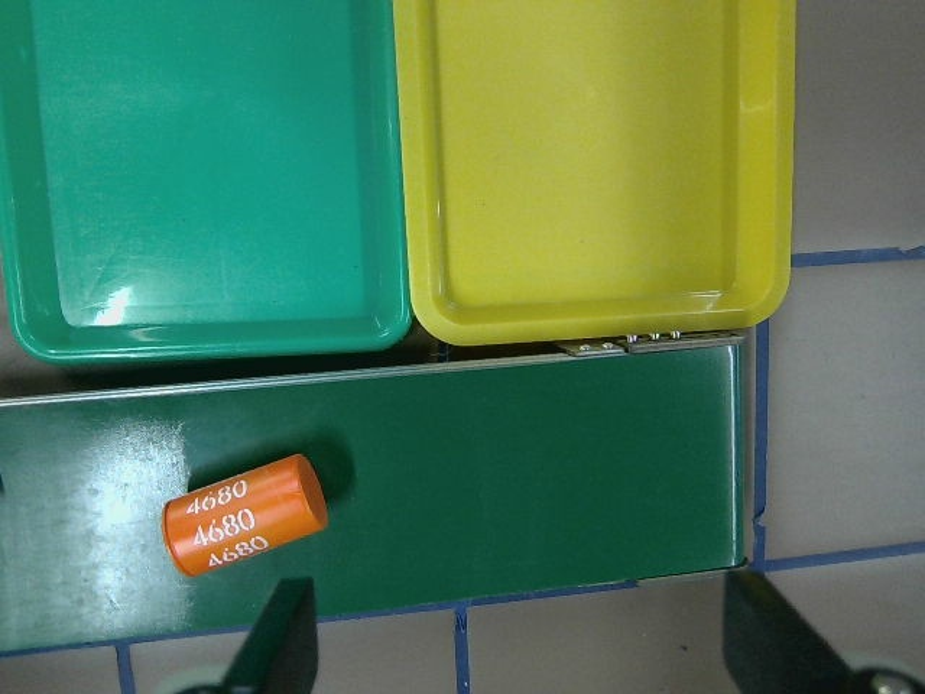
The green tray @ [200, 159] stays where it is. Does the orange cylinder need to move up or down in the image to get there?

Up.

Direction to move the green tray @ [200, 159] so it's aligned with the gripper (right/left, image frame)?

Right.

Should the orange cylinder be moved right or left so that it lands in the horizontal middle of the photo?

Right.

